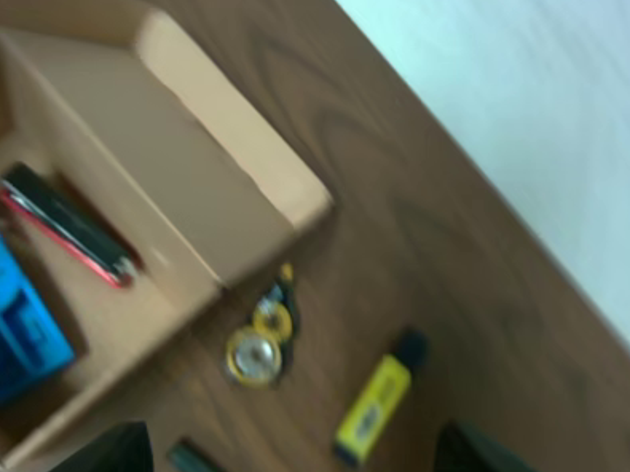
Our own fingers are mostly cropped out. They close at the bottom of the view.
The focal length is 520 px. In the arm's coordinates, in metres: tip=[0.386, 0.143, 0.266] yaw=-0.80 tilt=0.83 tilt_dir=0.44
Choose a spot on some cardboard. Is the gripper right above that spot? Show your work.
Cardboard: at (104, 102)
Where the gripper would land: (148, 453)
Error right in the image ≈ -0.055 m
Error up in the image ≈ 0.203 m
Image right, in the arm's axes = (cos(yaw), sin(yaw)) = (cos(-0.80), sin(-0.80)) = (0.697, -0.717)
Image up, in the arm's axes = (-sin(yaw), cos(yaw)) = (0.717, 0.697)
Move = error right × image right + error up × image up = -0.055 × (0.697, -0.717) + 0.203 × (0.717, 0.697) = (0.107, 0.181) m
Goal = tip + move = (0.386, 0.143) + (0.107, 0.181) = (0.493, 0.324) m
Length of the move = √(0.107² + 0.181²) = 0.210 m
Lined up (within 0.02 m)? 0.210 ≥ 0.02, so no
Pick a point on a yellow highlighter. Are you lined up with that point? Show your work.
Yellow highlighter: at (362, 426)
Where the gripper would land: (148, 453)
Error right in the image ≈ 0.150 m
Error up in the image ≈ 0.021 m
Image right, in the arm's axes = (cos(yaw), sin(yaw)) = (cos(-0.80), sin(-0.80)) = (0.697, -0.717)
Image up, in the arm's axes = (-sin(yaw), cos(yaw)) = (0.717, 0.697)
Move = error right × image right + error up × image up = 0.150 × (0.697, -0.717) + 0.021 × (0.717, 0.697) = (0.120, -0.093) m
Goal = tip + move = (0.386, 0.143) + (0.120, -0.093) = (0.506, 0.050) m
Length of the move = √(0.120² + (-0.093)²) = 0.152 m
Lined up (within 0.02 m)? 0.152 ≥ 0.02, so no
